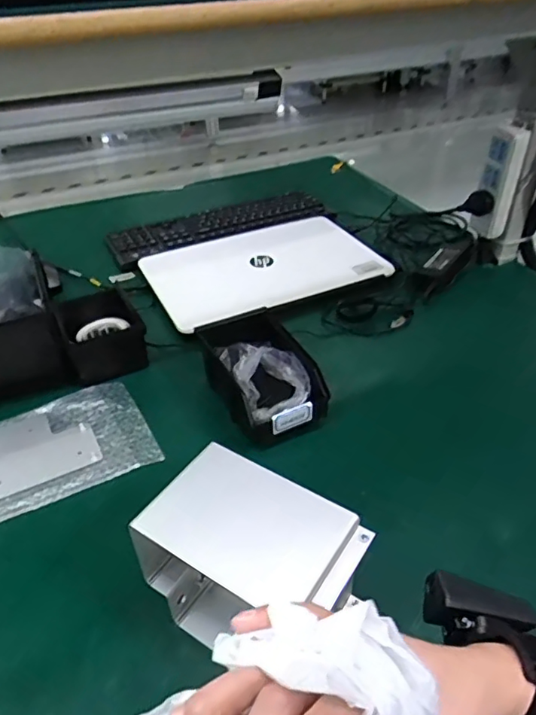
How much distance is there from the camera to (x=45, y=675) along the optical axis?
467mm

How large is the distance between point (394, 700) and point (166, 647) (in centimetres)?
31.0

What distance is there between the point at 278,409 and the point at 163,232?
527 mm

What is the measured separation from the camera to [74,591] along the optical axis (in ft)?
1.74

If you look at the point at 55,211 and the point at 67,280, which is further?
the point at 55,211

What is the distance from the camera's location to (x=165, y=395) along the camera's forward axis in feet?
2.39

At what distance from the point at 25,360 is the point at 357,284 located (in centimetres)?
51.9

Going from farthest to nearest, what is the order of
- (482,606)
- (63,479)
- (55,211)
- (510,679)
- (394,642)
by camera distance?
(55,211) > (63,479) > (482,606) > (510,679) > (394,642)

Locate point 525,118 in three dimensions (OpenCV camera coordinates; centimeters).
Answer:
(44.0, -40.8, 94.5)

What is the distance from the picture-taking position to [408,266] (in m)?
0.95

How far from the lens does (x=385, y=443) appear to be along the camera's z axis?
27.74 inches

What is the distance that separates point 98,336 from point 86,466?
185 mm

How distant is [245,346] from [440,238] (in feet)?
1.79

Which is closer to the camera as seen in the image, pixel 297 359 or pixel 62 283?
pixel 297 359

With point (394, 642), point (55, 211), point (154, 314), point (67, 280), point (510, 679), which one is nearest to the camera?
point (394, 642)

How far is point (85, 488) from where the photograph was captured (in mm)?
609

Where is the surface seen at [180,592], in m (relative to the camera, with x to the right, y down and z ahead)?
(-0.077, 0.208, 0.489)

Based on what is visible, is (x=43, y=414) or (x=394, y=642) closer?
(x=394, y=642)

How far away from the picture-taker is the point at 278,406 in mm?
656

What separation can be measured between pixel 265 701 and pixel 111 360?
57.4 centimetres

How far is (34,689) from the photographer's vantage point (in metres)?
0.46

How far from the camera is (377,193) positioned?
1.31 meters

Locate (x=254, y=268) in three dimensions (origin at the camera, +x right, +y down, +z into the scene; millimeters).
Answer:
(-24, -153, 953)
